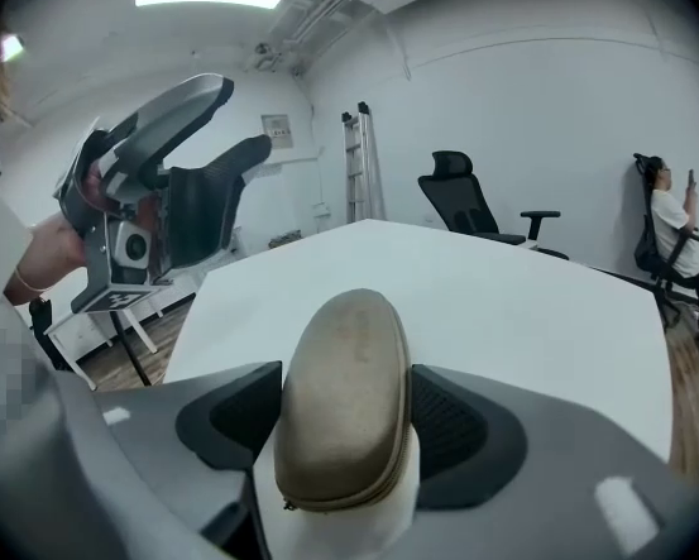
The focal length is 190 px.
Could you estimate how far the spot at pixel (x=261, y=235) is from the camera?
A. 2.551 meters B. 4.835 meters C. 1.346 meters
A. 2.551 meters
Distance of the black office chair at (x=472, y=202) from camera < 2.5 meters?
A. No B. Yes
B. Yes
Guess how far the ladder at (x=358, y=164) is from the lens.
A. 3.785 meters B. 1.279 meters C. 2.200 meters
C. 2.200 meters
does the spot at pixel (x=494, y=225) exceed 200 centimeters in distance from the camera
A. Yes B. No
B. No
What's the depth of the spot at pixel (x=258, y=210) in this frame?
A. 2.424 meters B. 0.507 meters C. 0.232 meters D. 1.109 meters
A. 2.424 meters
